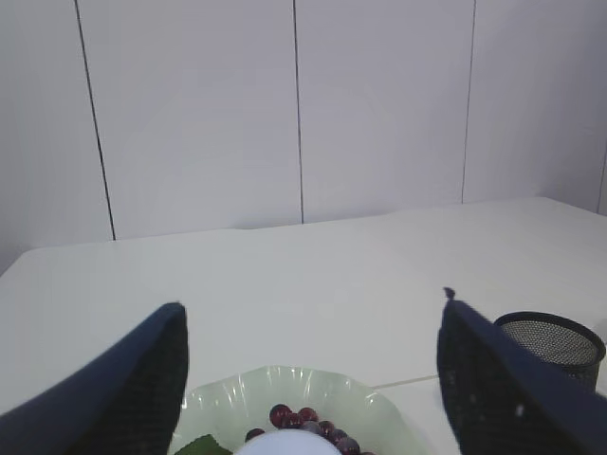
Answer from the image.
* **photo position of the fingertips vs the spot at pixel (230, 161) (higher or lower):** Lower
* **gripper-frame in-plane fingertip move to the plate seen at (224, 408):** Left by 73 mm and down by 234 mm
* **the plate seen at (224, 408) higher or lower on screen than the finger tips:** Lower
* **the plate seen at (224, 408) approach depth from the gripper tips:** 219 mm
